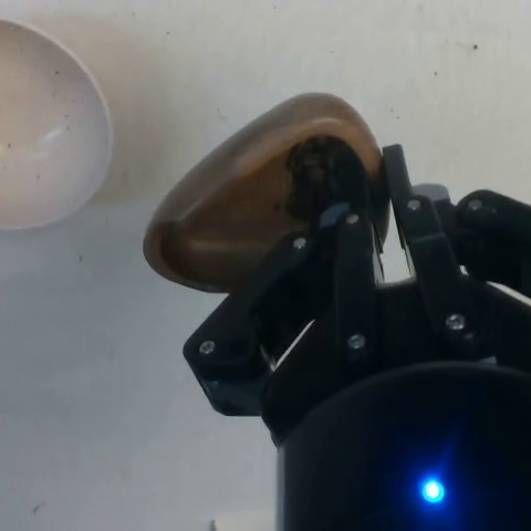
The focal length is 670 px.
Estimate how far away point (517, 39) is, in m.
0.442
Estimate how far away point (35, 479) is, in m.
0.567
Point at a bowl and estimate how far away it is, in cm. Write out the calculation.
Position in the image: (25, 129)
Edge pixels: (24, 24), (24, 227)
Size in pixels = 227 − 24 = 203 px
Physical size ≈ 11.4 cm
Depth = focal length × physical size / size in pixels = 670 × 11.4 / 203 = 37.6 cm
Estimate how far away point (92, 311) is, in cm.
49.3
